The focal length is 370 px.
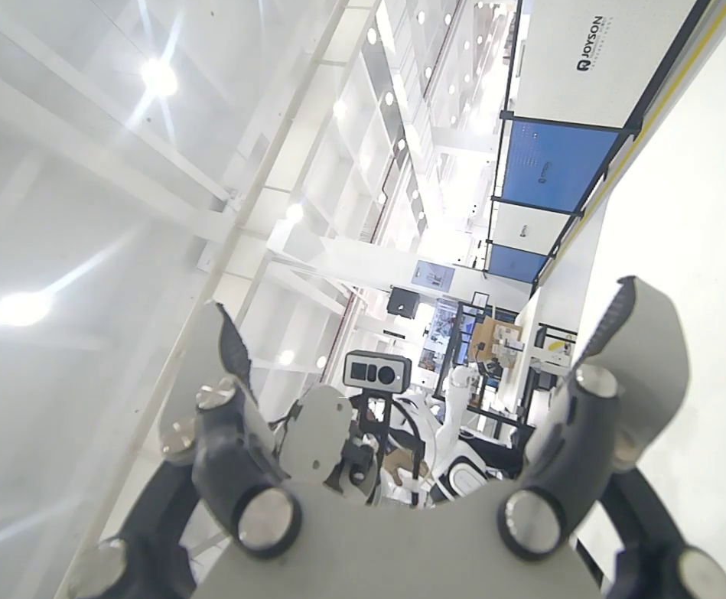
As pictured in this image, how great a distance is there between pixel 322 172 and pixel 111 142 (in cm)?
370.1

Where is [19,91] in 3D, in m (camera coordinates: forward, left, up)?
(4.578, 4.006, 2.491)

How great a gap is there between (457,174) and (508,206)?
15.452 feet

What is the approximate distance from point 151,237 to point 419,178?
5824mm

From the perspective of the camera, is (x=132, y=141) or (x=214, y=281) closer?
(x=132, y=141)

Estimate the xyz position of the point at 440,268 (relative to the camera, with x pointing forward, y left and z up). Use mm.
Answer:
(6127, -1509, 595)

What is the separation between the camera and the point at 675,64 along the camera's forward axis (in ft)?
6.231

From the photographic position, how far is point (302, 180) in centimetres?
695.4

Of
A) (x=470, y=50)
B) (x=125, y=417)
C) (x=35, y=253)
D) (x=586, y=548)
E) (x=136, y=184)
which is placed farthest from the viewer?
(x=470, y=50)

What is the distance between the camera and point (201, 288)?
6950 mm

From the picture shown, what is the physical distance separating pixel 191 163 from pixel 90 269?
2352mm

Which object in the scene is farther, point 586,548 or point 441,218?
point 441,218

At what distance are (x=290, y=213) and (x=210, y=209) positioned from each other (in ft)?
5.055

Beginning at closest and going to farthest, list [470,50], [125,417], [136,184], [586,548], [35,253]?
[586,548] < [35,253] < [136,184] < [125,417] < [470,50]

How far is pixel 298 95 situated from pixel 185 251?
384.6 cm

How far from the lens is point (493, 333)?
1.907 meters

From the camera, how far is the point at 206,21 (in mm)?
5991

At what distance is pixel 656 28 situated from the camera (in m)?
1.766

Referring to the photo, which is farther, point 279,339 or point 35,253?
point 279,339

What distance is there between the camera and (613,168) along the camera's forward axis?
2782mm

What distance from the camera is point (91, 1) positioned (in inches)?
192.70

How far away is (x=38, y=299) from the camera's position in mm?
5244

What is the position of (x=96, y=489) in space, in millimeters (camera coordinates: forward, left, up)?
(6534, 4327, -3130)
